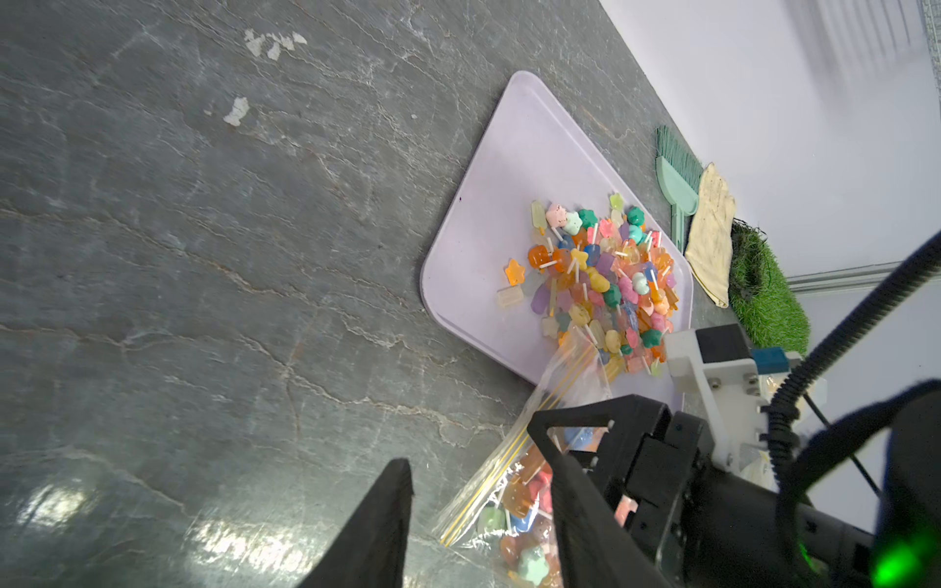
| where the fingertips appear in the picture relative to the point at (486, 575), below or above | Above. |
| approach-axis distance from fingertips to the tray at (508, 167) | 266 mm. |
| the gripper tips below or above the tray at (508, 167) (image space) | Below. |
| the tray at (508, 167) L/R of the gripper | Right. |
